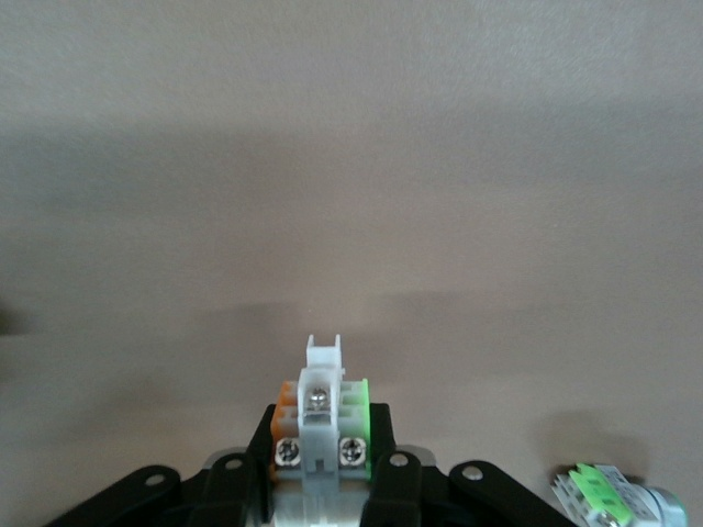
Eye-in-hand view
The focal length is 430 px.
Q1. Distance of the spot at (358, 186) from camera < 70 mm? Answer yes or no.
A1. no

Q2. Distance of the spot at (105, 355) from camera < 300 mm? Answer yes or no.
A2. yes

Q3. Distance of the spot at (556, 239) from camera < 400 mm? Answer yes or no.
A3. yes

